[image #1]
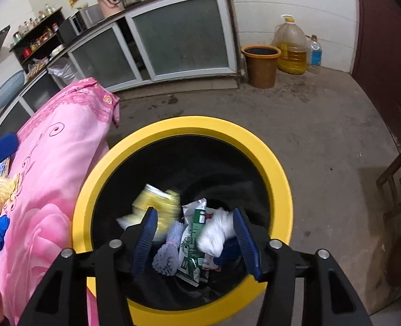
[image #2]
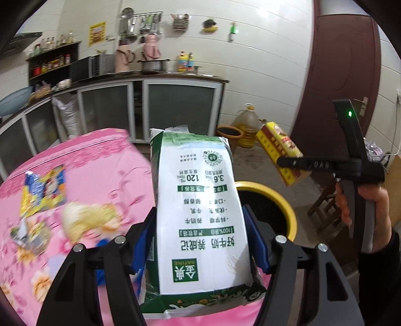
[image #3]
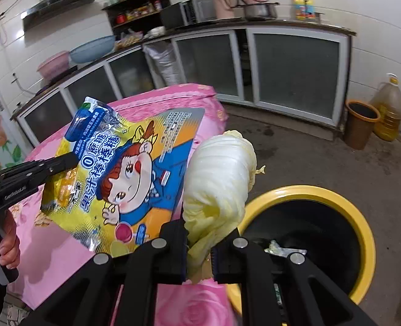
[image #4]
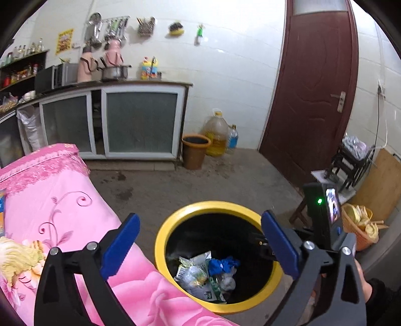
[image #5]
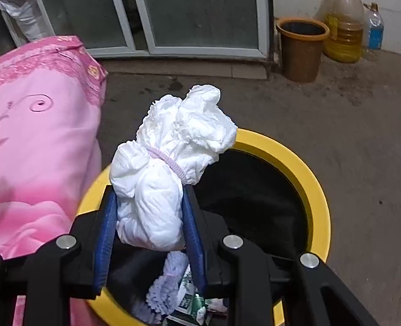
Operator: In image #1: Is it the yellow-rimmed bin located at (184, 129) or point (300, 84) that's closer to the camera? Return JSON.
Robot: {"estimate": "yellow-rimmed bin located at (184, 129)"}
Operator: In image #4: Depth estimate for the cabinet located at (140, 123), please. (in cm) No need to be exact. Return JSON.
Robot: {"estimate_cm": 105}
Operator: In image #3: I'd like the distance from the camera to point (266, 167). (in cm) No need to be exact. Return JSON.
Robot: {"estimate_cm": 103}
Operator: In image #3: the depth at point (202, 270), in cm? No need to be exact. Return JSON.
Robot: {"estimate_cm": 9}
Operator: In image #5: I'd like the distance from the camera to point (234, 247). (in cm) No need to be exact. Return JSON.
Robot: {"estimate_cm": 8}
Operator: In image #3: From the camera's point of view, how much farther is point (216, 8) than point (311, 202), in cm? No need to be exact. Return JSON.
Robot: {"estimate_cm": 90}
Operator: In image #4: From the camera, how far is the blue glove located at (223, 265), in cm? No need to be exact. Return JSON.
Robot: {"estimate_cm": 36}
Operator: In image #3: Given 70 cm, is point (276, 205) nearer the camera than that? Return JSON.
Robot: {"estimate": true}
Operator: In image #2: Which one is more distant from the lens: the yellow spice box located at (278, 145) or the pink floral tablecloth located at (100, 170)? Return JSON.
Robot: {"estimate": "pink floral tablecloth"}
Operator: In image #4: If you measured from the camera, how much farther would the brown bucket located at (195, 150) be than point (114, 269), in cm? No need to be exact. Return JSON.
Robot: {"estimate_cm": 123}
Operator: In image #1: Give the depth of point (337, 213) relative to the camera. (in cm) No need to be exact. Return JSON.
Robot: {"estimate_cm": 53}
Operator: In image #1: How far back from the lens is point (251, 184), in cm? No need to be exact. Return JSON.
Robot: {"estimate_cm": 22}
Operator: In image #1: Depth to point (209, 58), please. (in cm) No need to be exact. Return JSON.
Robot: {"estimate_cm": 95}
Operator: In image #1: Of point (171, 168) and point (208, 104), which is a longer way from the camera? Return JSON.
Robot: {"estimate": "point (208, 104)"}
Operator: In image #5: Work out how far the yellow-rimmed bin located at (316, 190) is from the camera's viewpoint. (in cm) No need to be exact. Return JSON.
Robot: {"estimate_cm": 26}
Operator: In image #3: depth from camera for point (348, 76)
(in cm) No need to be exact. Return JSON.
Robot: {"estimate_cm": 71}
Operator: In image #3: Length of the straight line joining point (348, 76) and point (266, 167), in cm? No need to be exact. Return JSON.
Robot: {"estimate_cm": 73}
